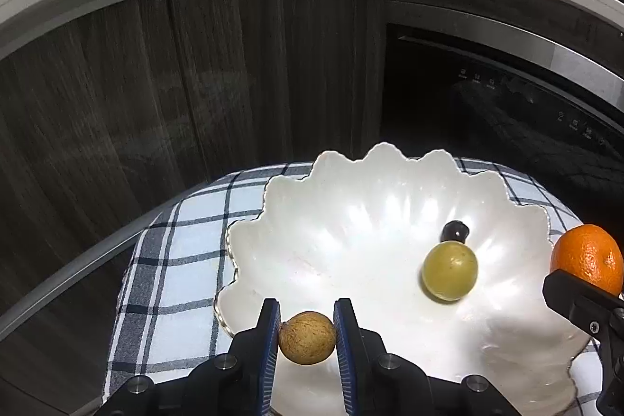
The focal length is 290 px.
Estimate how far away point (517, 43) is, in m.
0.292
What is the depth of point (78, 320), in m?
0.377
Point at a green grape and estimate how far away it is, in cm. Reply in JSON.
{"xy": [449, 270], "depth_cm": 20.2}
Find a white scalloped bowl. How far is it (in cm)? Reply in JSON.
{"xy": [357, 214], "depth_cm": 28.0}
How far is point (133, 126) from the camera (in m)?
0.318
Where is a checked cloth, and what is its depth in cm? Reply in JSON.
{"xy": [177, 270], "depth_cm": 26.1}
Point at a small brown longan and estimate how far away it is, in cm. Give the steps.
Location: (307, 337)
Edges: (282, 354), (333, 323)
Apparent size = sqrt((333 - 282)^2 + (354 - 323)^2) = 60 px
True size: about 2.2 cm
Depth = focal length * true size / apparent size = 290 * 2.2 / 60 = 10.6 cm
